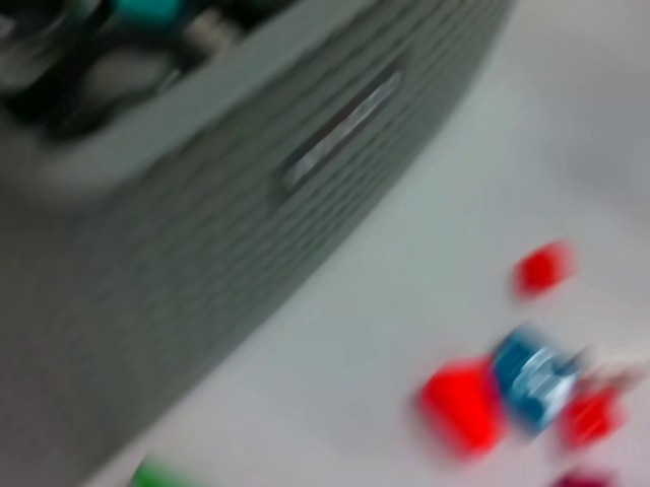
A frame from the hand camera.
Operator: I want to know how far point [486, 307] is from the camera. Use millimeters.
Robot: 283 mm
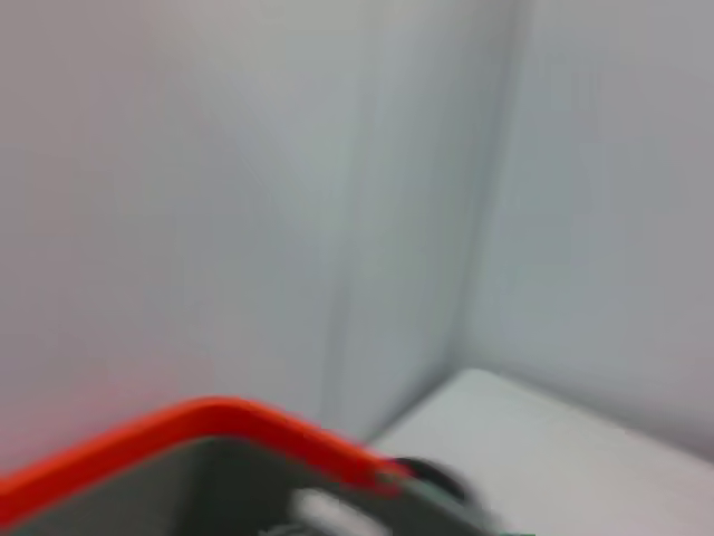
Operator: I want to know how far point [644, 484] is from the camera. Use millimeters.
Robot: 768 mm
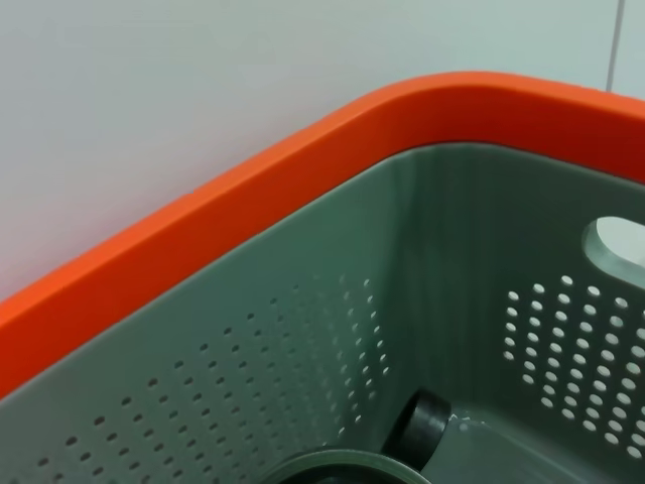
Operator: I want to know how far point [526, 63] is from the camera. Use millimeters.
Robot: 309 mm
